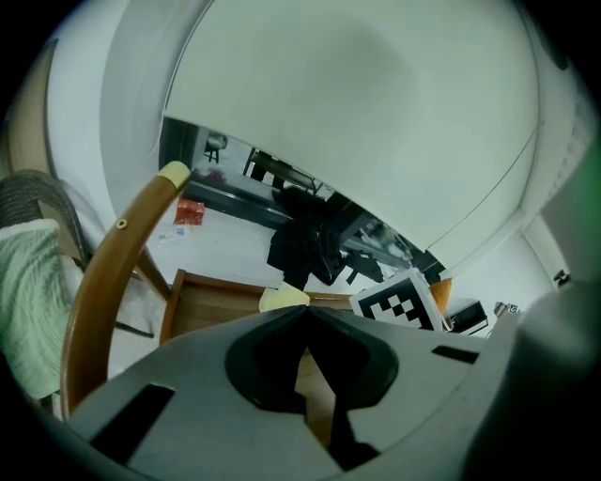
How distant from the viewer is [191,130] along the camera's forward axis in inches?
16.21

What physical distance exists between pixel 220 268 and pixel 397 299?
1.683ft

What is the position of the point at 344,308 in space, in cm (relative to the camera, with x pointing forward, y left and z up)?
(27.8, -8.8, -15.1)

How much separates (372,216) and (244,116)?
2.229 ft

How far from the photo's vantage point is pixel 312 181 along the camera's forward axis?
4.575 feet

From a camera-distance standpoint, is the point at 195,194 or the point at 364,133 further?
the point at 195,194

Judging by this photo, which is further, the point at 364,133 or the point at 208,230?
the point at 208,230

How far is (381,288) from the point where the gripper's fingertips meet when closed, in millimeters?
61

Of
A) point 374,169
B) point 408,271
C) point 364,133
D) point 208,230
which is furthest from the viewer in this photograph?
point 208,230

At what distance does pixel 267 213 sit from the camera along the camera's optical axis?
27.84 inches

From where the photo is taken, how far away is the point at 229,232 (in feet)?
1.847

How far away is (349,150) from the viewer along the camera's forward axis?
1.301 feet

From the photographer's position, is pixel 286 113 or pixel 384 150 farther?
pixel 384 150

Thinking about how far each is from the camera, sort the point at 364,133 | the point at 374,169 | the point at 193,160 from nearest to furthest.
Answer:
the point at 364,133, the point at 374,169, the point at 193,160

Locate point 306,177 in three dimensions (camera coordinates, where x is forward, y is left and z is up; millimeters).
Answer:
(1407, -36, 634)

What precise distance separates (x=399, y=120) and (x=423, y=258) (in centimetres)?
195.3

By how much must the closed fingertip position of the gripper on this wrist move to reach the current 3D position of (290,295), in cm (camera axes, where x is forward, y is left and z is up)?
(10.6, 2.8, -3.8)

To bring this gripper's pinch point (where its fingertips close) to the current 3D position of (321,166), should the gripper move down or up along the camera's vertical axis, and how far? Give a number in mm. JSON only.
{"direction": "up", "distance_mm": 283}

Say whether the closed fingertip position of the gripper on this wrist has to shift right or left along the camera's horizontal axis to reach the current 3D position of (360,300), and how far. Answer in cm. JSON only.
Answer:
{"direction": "right", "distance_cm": 4.4}

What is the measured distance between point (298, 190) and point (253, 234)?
0.408m

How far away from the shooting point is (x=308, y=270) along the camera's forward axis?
2.037ft

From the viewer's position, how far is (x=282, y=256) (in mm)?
595

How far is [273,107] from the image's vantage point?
0.944ft

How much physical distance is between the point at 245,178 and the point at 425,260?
2.282 m

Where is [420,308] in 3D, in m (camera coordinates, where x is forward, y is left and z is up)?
(0.088, -0.094, -0.057)

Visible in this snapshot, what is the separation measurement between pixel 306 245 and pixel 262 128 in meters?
0.462

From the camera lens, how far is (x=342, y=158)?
1.355 ft
